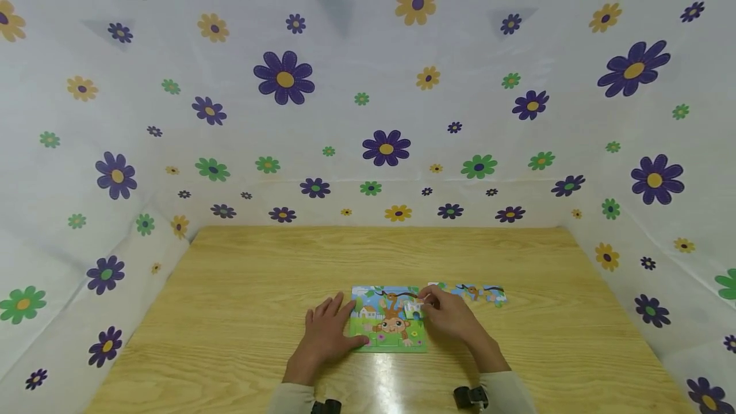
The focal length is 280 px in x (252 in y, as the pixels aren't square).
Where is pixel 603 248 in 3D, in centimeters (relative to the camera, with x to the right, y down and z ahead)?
(51.4, 10.1, 61.6)

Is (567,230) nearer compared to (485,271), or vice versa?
(485,271)

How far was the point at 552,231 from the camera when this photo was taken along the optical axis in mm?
729

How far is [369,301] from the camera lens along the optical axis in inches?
23.89

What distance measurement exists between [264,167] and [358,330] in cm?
42.9

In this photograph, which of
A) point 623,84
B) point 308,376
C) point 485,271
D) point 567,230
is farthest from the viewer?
point 567,230

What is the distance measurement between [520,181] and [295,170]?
509 millimetres

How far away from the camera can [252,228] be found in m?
0.780

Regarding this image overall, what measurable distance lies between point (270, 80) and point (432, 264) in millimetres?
543

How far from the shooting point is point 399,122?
1.787 ft

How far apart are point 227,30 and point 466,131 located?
0.442 meters

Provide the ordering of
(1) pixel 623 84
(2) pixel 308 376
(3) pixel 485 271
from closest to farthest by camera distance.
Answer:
(2) pixel 308 376 → (1) pixel 623 84 → (3) pixel 485 271

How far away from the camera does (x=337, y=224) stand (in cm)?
76.8

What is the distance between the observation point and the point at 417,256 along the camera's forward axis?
2.291 feet

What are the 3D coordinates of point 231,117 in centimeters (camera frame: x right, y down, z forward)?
(-25.1, -18.4, 52.7)

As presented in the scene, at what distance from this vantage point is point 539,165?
605 millimetres

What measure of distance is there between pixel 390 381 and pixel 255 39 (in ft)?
2.148

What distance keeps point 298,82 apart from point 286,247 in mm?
443

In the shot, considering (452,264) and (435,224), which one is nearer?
(452,264)

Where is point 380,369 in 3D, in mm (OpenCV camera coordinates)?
(24, 321, 504)

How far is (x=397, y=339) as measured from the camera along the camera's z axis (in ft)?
1.785

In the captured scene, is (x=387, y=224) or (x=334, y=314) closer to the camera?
(x=334, y=314)

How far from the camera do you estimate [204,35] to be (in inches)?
16.87
